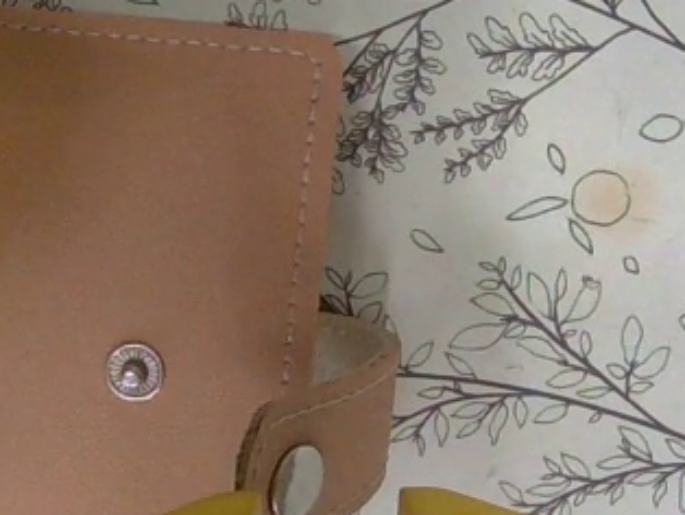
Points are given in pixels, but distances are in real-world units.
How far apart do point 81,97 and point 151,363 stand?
41mm

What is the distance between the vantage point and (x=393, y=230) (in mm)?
136

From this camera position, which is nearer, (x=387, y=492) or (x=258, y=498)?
(x=258, y=498)

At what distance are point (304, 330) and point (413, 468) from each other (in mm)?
36

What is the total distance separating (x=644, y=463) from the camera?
143mm

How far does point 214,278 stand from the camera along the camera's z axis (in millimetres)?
125

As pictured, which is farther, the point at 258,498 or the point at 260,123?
the point at 260,123

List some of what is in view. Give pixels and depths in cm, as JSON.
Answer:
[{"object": "holder", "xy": [90, 341], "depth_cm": 12.8}]

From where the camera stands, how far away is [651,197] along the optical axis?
133 mm

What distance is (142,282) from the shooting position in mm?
126

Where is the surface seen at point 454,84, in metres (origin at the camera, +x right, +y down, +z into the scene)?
(0.017, -0.027, 0.130)

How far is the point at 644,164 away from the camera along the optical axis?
0.432 ft

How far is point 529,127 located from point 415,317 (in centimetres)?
3.5

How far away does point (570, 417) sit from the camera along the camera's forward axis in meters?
0.14

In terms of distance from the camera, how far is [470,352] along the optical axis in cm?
14.0

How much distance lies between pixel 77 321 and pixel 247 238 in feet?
0.10

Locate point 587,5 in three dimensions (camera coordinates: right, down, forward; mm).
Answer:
(37, -38, 126)

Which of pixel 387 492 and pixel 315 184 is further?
pixel 387 492
